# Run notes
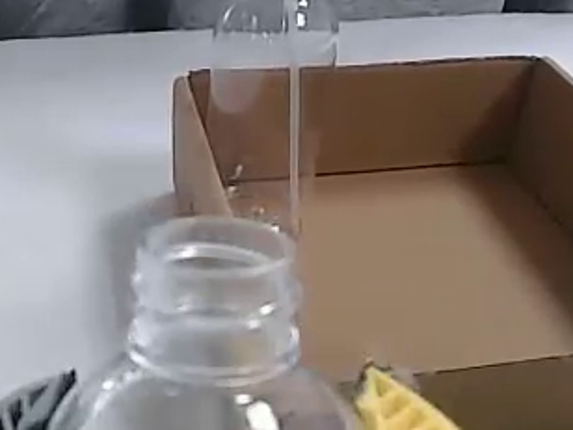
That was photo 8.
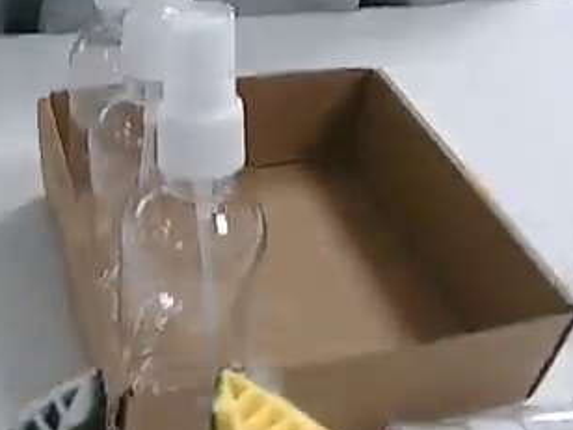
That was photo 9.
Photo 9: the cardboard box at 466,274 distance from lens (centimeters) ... 34.3
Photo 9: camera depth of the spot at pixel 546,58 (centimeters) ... 50.6
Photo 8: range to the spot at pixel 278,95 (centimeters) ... 30.8
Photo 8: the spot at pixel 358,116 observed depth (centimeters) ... 40.6
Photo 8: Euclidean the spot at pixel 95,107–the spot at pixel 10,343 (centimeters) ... 18.3
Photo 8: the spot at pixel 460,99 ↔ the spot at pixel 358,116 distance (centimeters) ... 4.9
